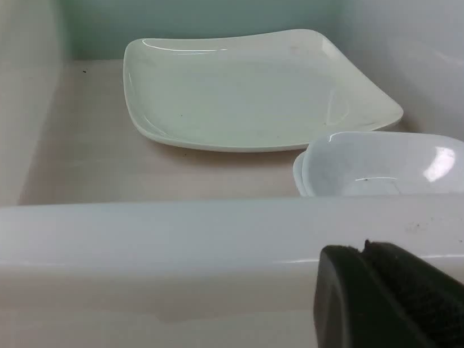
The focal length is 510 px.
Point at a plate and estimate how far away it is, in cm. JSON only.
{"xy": [253, 93], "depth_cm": 50.1}
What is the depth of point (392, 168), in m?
0.37
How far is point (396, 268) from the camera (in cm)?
10.2
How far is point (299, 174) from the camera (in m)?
0.35
